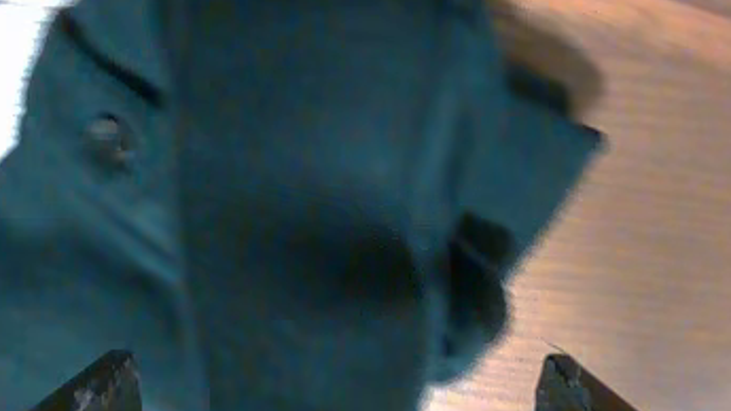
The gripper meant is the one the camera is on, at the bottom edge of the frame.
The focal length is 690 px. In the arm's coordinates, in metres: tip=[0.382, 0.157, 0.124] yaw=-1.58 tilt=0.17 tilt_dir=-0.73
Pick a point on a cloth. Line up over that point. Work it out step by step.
Cloth: at (282, 181)
Where the gripper would land: (307, 218)
Offset right in the picture ≈ -0.005 m
Offset up in the picture ≈ 0.009 m
Picture right, in the arm's axes = (cos(yaw), sin(yaw)) = (cos(-1.58), sin(-1.58)) = (-0.009, -1.000)
Picture up, in the arm's axes = (-sin(yaw), cos(yaw)) = (1.000, -0.009)
Move = offset right × picture right + offset up × picture up = -0.005 × (-0.009, -1.000) + 0.009 × (1.000, -0.009) = (0.009, 0.005) m
Goal = tip + move = (0.382, 0.157) + (0.009, 0.005) = (0.391, 0.162) m
Distance to move = √(0.009² + 0.005²) = 0.010 m
Lined up before the move (within 0.02 m)? 0.010 < 0.02, so yes
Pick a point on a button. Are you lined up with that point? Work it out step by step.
Button: at (113, 138)
Where the gripper would land: (307, 218)
Offset right in the picture ≈ -0.046 m
Offset up in the picture ≈ 0.015 m
Picture right, in the arm's axes = (cos(yaw), sin(yaw)) = (cos(-1.58), sin(-1.58)) = (-0.009, -1.000)
Picture up, in the arm's axes = (-sin(yaw), cos(yaw)) = (1.000, -0.009)
Move = offset right × picture right + offset up × picture up = -0.046 × (-0.009, -1.000) + 0.015 × (1.000, -0.009) = (0.015, 0.046) m
Goal = tip + move = (0.382, 0.157) + (0.015, 0.046) = (0.397, 0.203) m
Distance to move = √(0.015² + 0.046²) = 0.048 m
Lined up (within 0.02 m)? 0.048 ≥ 0.02, so no
